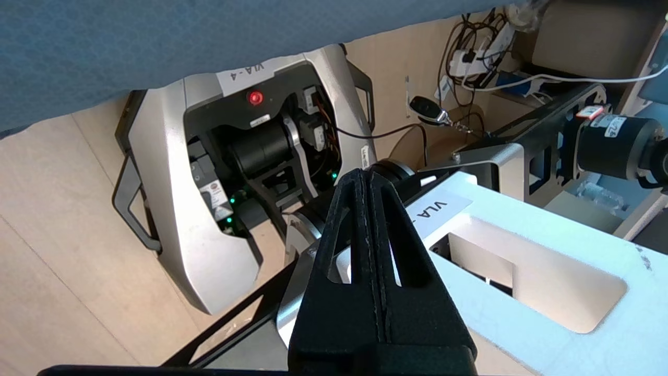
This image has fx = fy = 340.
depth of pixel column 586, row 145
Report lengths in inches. 19.3 inches
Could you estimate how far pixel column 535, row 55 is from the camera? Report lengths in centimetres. 136.8 centimetres
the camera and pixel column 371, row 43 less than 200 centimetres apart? yes
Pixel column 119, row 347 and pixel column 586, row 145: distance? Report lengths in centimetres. 125.6 centimetres
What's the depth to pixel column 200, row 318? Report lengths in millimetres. 1155 millimetres
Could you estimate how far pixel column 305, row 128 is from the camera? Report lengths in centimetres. 77.5 centimetres
